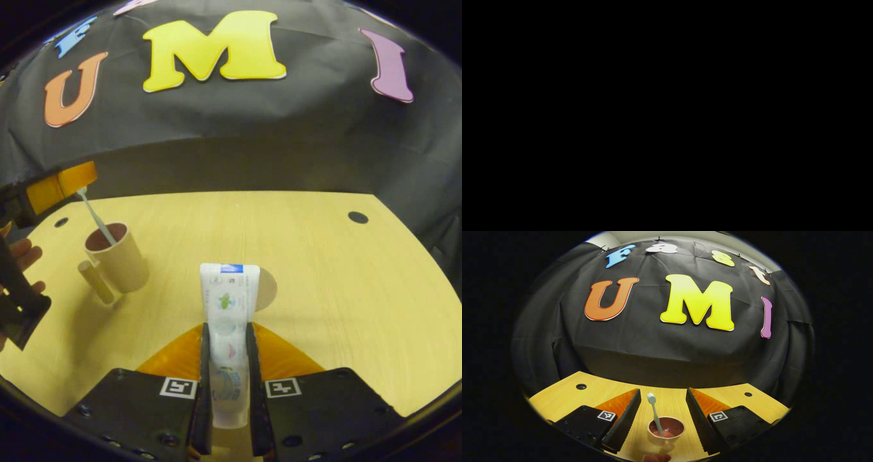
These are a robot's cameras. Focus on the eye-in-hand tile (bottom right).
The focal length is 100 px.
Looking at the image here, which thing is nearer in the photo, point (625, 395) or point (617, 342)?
point (625, 395)

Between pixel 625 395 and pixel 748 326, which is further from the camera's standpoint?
pixel 748 326

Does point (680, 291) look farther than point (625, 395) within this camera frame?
Yes

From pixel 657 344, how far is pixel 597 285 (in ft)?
1.710

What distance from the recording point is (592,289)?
0.356 meters

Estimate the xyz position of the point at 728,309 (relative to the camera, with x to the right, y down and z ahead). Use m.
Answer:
(0.290, -0.216, 0.383)

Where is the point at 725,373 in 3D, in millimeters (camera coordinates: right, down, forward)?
(284, 133, 425)

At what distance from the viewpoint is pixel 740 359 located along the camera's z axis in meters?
0.411

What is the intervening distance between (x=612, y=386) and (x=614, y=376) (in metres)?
0.062

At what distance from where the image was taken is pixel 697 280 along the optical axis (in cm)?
37.0

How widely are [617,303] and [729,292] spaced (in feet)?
1.787

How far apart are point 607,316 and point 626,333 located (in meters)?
0.136

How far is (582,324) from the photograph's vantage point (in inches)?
14.36

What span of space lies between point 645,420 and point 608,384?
0.830ft

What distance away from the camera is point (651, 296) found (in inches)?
14.89

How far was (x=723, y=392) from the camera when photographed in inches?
15.50

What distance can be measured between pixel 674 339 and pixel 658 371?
0.154 meters

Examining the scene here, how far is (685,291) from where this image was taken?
0.375 metres

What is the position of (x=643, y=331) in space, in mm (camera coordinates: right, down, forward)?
(-90, -83, 384)

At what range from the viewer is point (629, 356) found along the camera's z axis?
388mm

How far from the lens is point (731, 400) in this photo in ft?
1.063
